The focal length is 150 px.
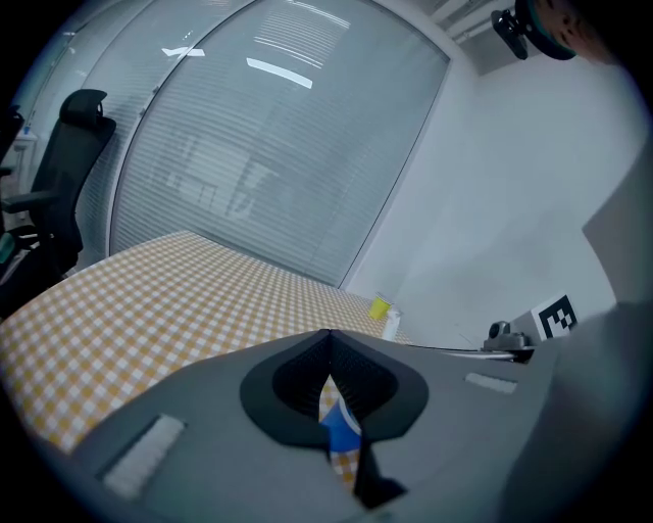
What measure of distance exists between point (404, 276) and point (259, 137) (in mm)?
807

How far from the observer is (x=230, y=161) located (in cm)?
40.9

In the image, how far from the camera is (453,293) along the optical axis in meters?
0.458

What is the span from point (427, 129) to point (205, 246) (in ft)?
3.204

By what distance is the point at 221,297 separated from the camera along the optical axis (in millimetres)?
247

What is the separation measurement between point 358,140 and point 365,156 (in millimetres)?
67

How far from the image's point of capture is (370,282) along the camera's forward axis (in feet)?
2.095

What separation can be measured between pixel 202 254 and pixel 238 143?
378mm

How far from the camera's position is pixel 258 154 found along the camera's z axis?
1.396ft

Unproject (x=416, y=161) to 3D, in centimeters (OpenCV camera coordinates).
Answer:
(37.1, -40.7, 52.7)

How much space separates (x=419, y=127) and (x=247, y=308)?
91.3 cm

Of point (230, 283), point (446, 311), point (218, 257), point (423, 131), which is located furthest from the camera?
point (423, 131)

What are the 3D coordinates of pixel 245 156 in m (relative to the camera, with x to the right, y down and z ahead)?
(-0.271, -0.338, 0.417)

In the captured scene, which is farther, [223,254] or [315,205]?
[315,205]

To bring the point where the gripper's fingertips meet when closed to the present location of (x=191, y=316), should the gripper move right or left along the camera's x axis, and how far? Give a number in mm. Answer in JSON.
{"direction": "left", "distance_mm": 207}

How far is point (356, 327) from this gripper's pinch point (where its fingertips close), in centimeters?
31.5

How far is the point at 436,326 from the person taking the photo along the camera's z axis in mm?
470

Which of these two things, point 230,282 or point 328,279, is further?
point 328,279

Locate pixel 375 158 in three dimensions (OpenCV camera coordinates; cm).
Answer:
(18.5, -38.5, 51.5)

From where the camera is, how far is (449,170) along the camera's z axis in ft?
1.846

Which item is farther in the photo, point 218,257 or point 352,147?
point 352,147

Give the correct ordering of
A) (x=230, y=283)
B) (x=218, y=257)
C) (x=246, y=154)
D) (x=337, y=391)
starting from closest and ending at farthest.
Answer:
1. (x=337, y=391)
2. (x=230, y=283)
3. (x=218, y=257)
4. (x=246, y=154)

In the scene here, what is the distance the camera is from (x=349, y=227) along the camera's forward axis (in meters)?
0.578

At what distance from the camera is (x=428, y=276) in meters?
0.586

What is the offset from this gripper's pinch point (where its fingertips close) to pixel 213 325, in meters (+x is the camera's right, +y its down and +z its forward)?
(-0.176, 0.044, 0.076)

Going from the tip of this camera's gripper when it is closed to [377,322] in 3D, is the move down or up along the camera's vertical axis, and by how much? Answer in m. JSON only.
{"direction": "down", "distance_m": 0.155}

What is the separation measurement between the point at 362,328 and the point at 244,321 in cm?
30.3
